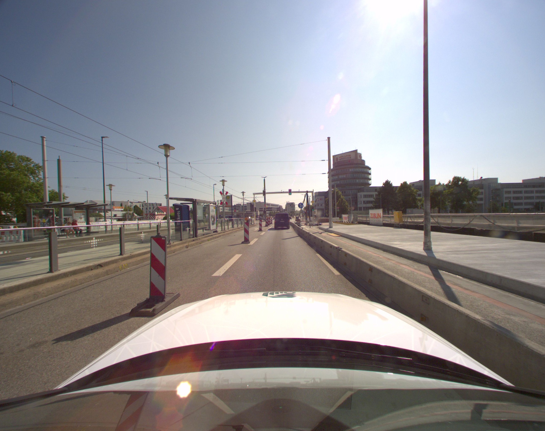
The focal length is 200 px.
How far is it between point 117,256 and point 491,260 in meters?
10.8

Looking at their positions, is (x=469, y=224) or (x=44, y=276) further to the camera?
(x=469, y=224)

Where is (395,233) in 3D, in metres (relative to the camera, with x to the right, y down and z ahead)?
(7.81, 1.22, 13.37)

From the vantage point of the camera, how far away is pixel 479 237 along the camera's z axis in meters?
9.55

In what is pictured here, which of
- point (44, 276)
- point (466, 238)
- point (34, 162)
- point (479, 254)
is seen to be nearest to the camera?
point (44, 276)

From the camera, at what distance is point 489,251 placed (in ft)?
21.7

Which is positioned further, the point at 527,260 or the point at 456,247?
the point at 456,247

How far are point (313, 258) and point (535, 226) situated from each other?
32.0 feet

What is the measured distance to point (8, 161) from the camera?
47404 mm

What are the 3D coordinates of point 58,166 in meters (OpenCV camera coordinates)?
(-31.00, -6.74, 29.10)

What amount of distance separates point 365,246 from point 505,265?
514 centimetres

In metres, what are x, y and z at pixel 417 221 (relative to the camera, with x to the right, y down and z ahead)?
(11.08, 0.59, 16.02)

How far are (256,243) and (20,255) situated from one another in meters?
9.60

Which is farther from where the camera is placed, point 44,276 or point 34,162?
point 34,162

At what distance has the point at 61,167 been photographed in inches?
1155

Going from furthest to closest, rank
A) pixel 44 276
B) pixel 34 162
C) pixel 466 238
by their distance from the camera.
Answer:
pixel 34 162 > pixel 466 238 > pixel 44 276

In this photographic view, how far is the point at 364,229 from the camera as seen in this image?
57.6 ft

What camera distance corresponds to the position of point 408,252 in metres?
7.49

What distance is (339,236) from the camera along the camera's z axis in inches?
606

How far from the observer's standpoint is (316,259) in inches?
274

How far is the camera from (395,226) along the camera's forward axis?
1898 cm

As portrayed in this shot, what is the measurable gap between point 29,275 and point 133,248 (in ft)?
12.3

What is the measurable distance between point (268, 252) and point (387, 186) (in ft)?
266
